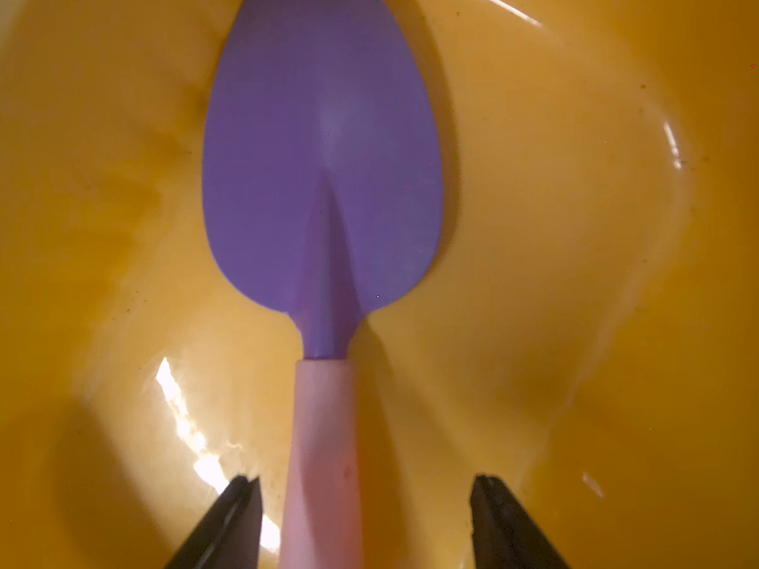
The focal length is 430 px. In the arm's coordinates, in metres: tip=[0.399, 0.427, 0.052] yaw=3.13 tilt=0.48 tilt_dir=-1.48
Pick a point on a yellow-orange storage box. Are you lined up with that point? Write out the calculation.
Yellow-orange storage box: pixel (8, 276)
Spot straight below the gripper: (359, 463)
Error right in the picture ≈ -0.079 m
Error up in the picture ≈ 0.046 m
Picture right, in the arm's axes = (cos(yaw), sin(yaw)) = (cos(3.13), sin(3.13)) = (-1.000, 0.012)
Picture up, in the arm's axes = (-sin(yaw), cos(yaw)) = (-0.012, -1.000)
Move = error right * picture right + error up * picture up = -0.079 * (-1.000, 0.012) + 0.046 * (-0.012, -1.000) = (0.078, -0.047) m
Target = tip + move = (0.399, 0.427) + (0.078, -0.047) = (0.477, 0.380) m
Distance to move = sqrt(0.078^2 + (-0.047)^2) = 0.091 m
Lined up (within 0.02 m)? 0.091 >= 0.02, so no
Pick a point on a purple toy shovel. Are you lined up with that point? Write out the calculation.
Purple toy shovel: pixel (325, 143)
Spot straight below the gripper: (359, 463)
Error right in the picture ≈ -0.010 m
Error up in the picture ≈ 0.081 m
Picture right, in the arm's axes = (cos(yaw), sin(yaw)) = (cos(3.13), sin(3.13)) = (-1.000, 0.012)
Picture up, in the arm's axes = (-sin(yaw), cos(yaw)) = (-0.012, -1.000)
Move = error right * picture right + error up * picture up = -0.010 * (-1.000, 0.012) + 0.081 * (-0.012, -1.000) = (0.009, -0.081) m
Target = tip + move = (0.399, 0.427) + (0.009, -0.081) = (0.408, 0.346) m
Distance to move = sqrt(0.009^2 + (-0.081)^2) = 0.081 m
Lined up (within 0.02 m)? 0.081 >= 0.02, so no
